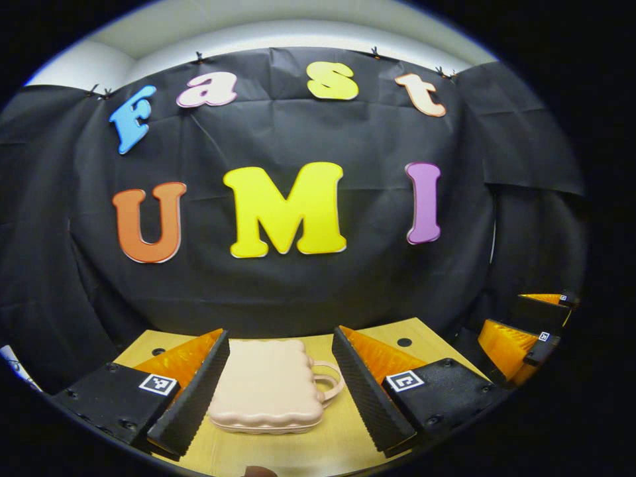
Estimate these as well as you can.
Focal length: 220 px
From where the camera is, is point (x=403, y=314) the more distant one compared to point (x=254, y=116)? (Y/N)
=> Y
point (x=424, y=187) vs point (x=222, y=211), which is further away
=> My answer is point (x=424, y=187).
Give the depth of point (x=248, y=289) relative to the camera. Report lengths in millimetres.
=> I'd estimate 569 millimetres.
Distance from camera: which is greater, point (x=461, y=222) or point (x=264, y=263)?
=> The more distant is point (x=461, y=222).
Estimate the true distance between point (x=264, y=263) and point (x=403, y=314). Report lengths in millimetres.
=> It's about 557 millimetres.
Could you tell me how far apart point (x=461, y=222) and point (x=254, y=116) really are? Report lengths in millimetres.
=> Estimated: 829 millimetres.
